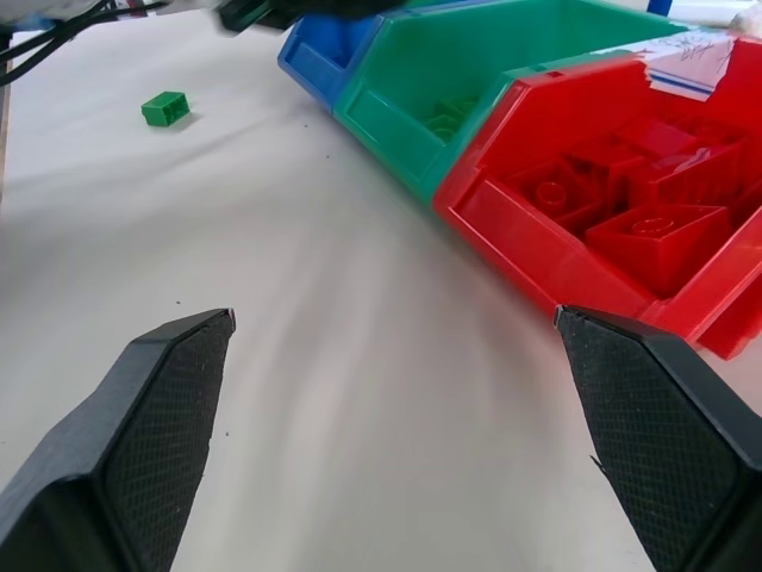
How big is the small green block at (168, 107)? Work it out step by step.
Actual size ≈ 3.6 cm
Edge pixels: (146, 121), (185, 97)
Apparent size = sqrt((185 - 146)^2 + (121 - 97)^2) = 46 px
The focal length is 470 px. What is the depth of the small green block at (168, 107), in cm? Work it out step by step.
Depth = focal length * actual size / apparent size = 470 * 3.6 / 46 = 36.8 cm
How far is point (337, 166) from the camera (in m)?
0.31
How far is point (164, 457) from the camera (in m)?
0.07
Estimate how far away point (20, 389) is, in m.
0.19
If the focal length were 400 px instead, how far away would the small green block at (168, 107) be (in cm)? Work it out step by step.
Depth = focal length * actual size / apparent size = 400 * 3.6 / 46 = 31.3 cm
